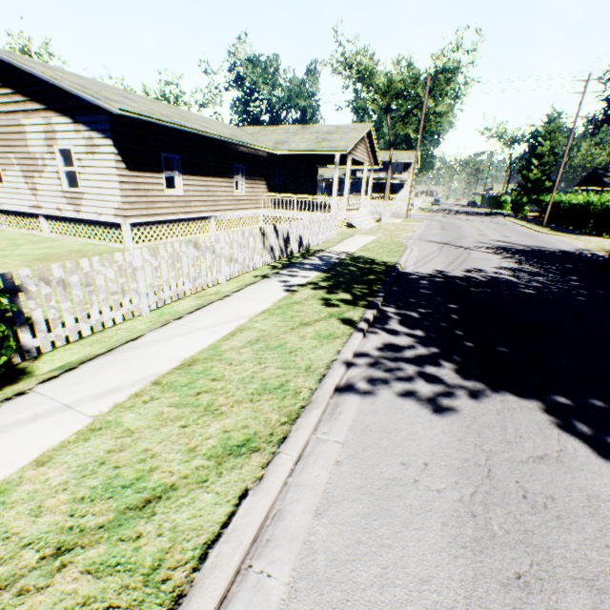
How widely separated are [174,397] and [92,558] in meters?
1.67

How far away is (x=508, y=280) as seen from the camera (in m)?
9.84

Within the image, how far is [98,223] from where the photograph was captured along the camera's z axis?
12117mm

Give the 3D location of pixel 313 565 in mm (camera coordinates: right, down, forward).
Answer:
(57, 1845, 2158)

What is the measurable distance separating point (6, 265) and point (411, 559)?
1197 cm

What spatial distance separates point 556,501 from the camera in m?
2.69

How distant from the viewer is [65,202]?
40.5ft

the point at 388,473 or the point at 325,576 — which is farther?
the point at 388,473

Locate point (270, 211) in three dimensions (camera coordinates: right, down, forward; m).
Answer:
(-2.25, -6.07, 19.73)

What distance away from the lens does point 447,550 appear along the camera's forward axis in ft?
7.50

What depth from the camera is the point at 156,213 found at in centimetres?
1263

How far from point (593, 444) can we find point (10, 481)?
565 cm

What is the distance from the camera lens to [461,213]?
48.5 m

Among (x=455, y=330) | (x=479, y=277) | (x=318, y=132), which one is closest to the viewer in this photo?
(x=455, y=330)

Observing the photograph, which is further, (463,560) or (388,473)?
(388,473)

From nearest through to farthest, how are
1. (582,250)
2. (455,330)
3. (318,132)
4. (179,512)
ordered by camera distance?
1. (179,512)
2. (455,330)
3. (582,250)
4. (318,132)

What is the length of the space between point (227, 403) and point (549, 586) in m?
3.06

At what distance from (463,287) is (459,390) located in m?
5.61

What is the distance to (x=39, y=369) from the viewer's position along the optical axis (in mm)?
4184

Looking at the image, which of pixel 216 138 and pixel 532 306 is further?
pixel 216 138

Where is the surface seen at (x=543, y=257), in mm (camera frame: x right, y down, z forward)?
(10941, -2162, 13977)

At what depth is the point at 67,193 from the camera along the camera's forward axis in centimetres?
1214

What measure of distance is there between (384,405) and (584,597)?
82.6 inches
